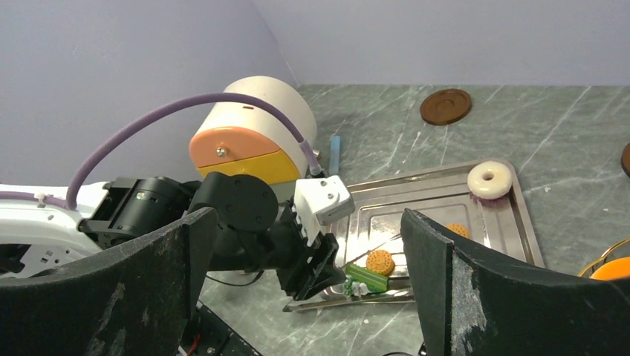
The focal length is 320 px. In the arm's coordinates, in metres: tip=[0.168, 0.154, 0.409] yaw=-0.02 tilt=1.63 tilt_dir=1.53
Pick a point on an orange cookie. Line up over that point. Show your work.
Orange cookie: pixel (379, 263)
Where the gripper would land: below the image
Offset right in the image ~ -0.066 m
Offset up in the image ~ 0.184 m
Image right, in the arm's axes = (cos(yaw), sin(yaw)) = (cos(-0.02), sin(-0.02)) = (1.000, -0.020)
Image up, in the arm's axes = (-sin(yaw), cos(yaw)) = (0.020, 1.000)
Move = offset right * image right + offset up * image up = -0.066 * (1.000, -0.020) + 0.184 * (0.020, 1.000) = (-0.062, 0.185) m
New position = tip + move = (0.168, 0.154) + (-0.062, 0.185) = (0.106, 0.339) m
Distance to move = sqrt((-0.062)**2 + 0.185**2) = 0.195 m
Lined up already (within 0.02 m)? 0.195 >= 0.02, so no
